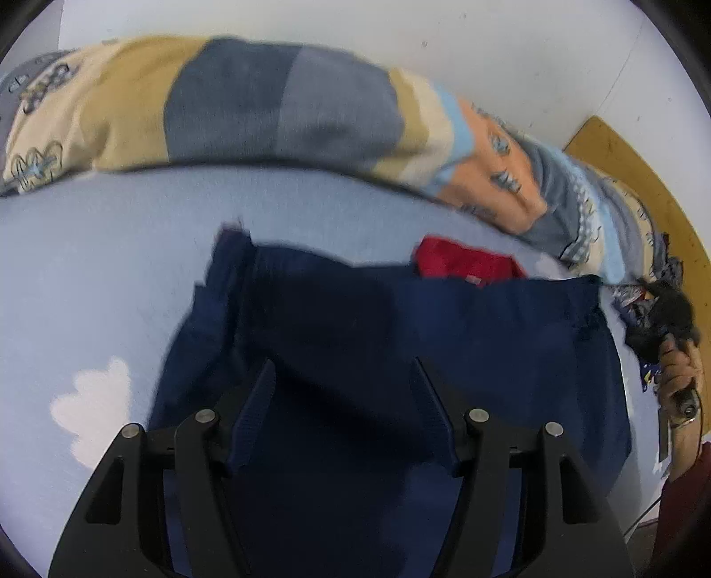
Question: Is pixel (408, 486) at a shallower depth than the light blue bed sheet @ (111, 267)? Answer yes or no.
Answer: yes

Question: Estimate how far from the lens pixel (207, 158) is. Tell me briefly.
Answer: Approximately 24.8 centimetres.

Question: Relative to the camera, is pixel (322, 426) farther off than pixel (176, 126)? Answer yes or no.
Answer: no

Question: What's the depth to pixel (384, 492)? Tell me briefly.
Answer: About 11.6 centimetres from the camera.

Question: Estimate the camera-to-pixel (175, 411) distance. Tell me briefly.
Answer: I'd say 11.2 centimetres.

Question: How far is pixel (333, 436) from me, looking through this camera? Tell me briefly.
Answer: Looks like 13.1 centimetres.

